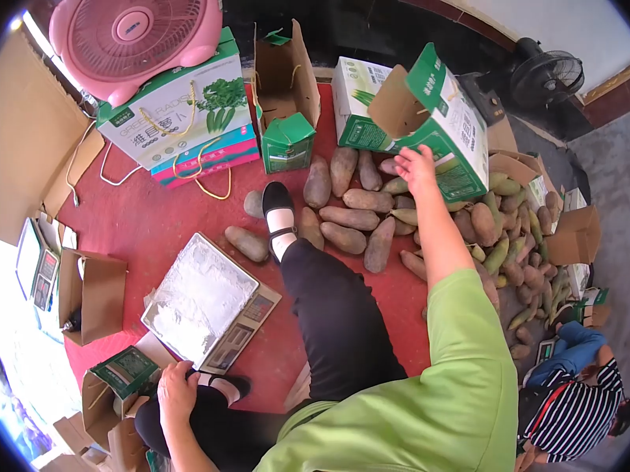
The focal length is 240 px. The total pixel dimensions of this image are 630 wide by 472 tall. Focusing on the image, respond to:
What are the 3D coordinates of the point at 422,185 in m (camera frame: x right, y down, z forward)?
(0.199, -0.095, 0.412)

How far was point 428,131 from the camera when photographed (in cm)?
44.3

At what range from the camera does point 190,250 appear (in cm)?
59.6

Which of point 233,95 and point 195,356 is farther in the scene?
point 195,356

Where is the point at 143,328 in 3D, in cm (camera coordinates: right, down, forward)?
(-59.6, 32.1, 63.3)

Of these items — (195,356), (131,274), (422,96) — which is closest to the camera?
(422,96)

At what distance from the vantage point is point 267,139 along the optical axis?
0.523m

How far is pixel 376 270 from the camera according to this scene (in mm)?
709

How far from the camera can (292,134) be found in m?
0.509

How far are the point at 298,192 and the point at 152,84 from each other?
1.757 feet

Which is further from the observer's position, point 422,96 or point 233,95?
point 233,95

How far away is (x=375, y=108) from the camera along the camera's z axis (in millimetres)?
518

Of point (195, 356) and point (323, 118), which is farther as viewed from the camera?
point (323, 118)

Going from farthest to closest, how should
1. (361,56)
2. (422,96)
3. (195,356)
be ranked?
(361,56) > (195,356) > (422,96)

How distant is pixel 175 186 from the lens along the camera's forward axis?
2.283 ft

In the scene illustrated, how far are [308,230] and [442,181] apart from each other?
0.387 meters

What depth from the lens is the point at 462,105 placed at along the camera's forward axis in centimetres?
49.1

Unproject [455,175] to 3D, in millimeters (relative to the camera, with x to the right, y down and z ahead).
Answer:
(341, -148, 505)

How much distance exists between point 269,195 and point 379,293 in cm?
45.1

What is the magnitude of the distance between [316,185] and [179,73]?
0.478 meters

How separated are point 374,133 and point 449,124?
244mm

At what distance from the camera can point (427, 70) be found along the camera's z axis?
1.445 ft

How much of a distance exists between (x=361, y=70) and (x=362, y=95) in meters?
0.166
